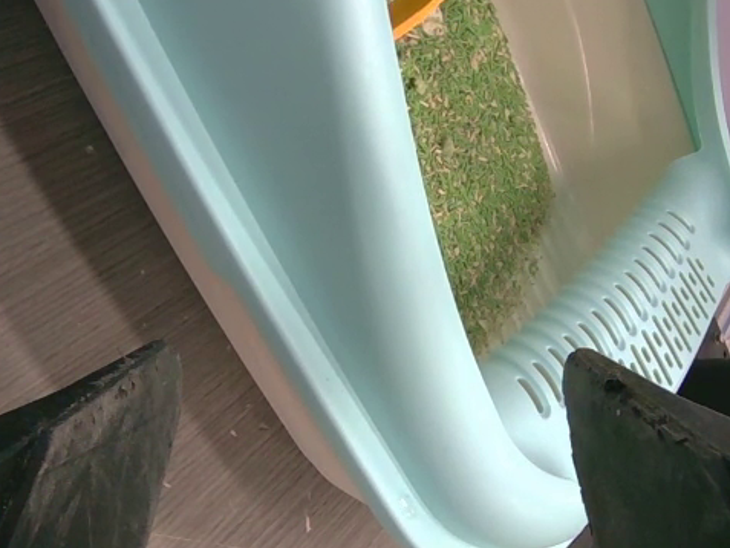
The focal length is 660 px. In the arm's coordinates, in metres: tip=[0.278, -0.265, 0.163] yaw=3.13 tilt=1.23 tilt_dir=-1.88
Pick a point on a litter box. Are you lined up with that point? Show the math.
Litter box: pixel (314, 242)
Spot straight below the gripper: (137, 391)
Gap right in the picture ~ 0.008 m
Gap up in the picture ~ 0.036 m
Picture right, in the arm's axes = (cos(yaw), sin(yaw)) = (cos(3.13), sin(3.13)) = (-1.000, 0.012)
Picture up, in the arm's axes = (-sin(yaw), cos(yaw)) = (-0.012, -1.000)
Move = gap right * picture right + gap up * picture up = 0.008 * (-1.000, 0.012) + 0.036 * (-0.012, -1.000) = (-0.008, -0.036) m
New position = tip + move = (0.278, -0.265) + (-0.008, -0.036) = (0.270, -0.301) m
Length of the move = sqrt((-0.008)**2 + (-0.036)**2) = 0.037 m
Lined up (within 0.02 m)? 0.037 >= 0.02, so no
